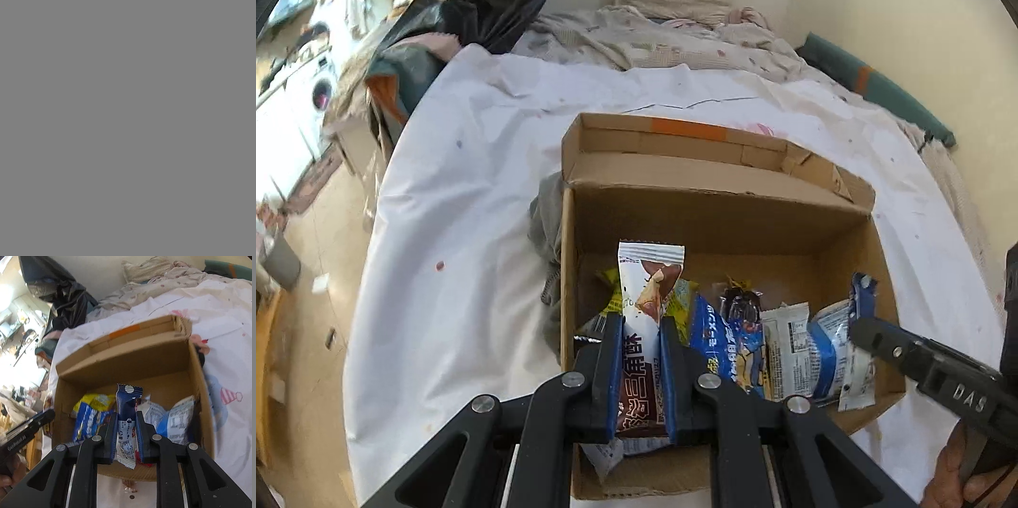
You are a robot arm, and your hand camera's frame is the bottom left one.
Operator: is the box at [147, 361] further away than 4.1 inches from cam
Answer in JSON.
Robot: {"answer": true}
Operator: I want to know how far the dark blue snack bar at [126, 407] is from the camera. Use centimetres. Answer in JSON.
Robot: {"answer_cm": 12.0}
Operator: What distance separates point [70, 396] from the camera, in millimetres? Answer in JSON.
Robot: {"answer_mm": 270}
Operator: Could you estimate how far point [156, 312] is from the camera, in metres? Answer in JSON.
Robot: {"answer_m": 0.472}
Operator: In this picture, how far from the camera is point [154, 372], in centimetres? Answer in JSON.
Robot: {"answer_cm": 23.9}
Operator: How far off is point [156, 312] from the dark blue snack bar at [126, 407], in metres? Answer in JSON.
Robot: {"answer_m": 0.513}
